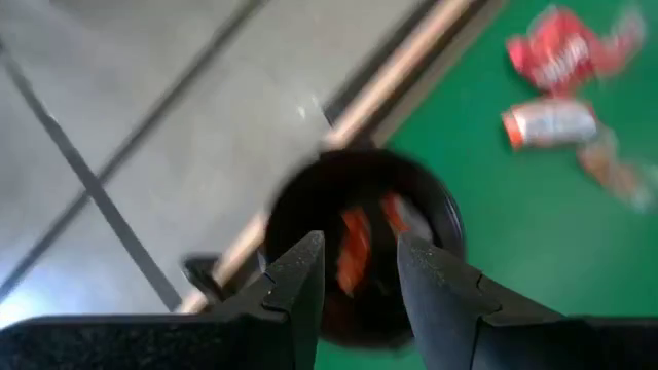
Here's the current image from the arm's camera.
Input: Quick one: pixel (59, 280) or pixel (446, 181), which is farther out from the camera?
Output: pixel (59, 280)
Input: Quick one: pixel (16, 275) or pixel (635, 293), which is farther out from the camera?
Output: pixel (16, 275)
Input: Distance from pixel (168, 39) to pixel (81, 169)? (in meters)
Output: 0.75
